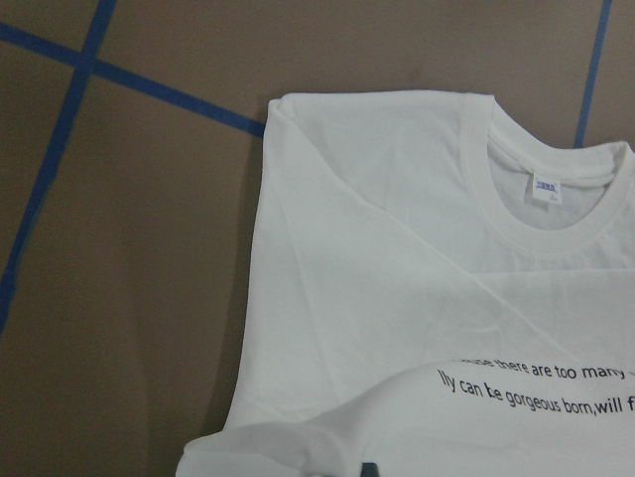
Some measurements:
Q: please estimate depth for point (x=503, y=326)
(in centimetres) Just the number.
A: 37.6
Q: Let me know whether point (x=74, y=406) is farther from the camera than 70cm. True or false?
A: false
Q: How far back from the lens is point (x=41, y=150)? (in centimetres) Just the number.
A: 28.0
Q: please estimate depth for point (x=264, y=134)
(in centimetres) Just the number.
A: 32.4
